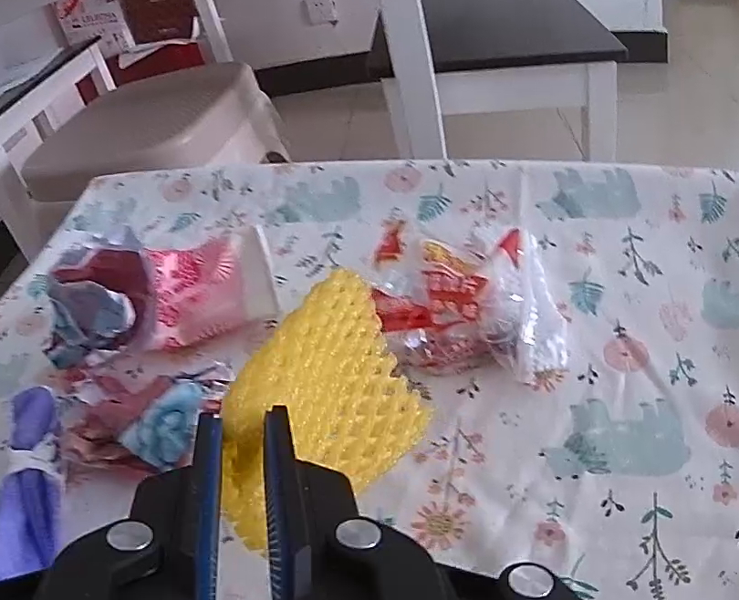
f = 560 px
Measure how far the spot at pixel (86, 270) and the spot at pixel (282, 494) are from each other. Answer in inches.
7.7 in

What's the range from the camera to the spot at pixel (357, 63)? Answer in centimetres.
170.2 cm

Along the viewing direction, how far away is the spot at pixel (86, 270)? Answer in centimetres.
23.7 cm

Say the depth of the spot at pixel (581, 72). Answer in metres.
0.590 m

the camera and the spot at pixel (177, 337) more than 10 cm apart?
yep

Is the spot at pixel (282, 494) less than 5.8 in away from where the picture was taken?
yep

